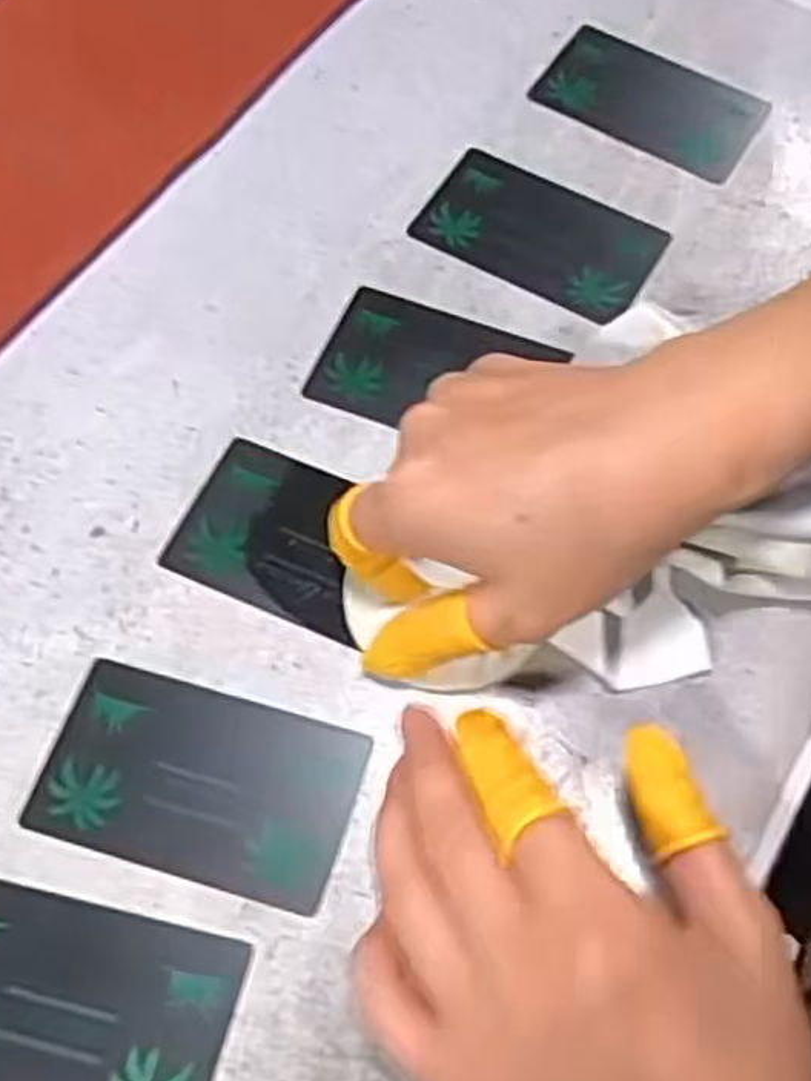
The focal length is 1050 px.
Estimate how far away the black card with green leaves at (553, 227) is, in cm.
38.3
